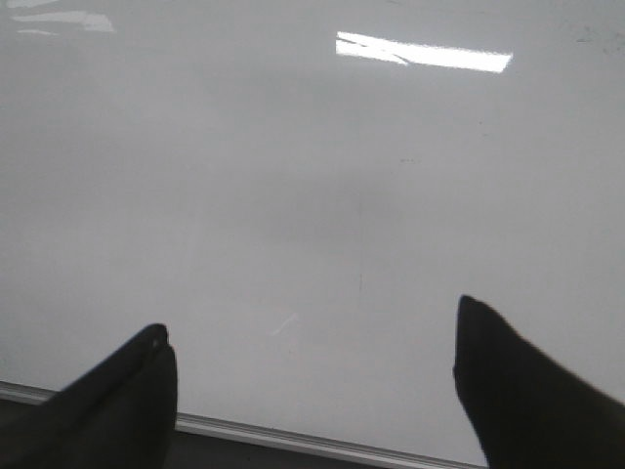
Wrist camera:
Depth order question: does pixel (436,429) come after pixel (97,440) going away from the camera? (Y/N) Y
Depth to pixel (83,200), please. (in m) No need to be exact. 0.37
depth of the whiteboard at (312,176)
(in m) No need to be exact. 0.34
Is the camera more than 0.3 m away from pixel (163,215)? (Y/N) Y
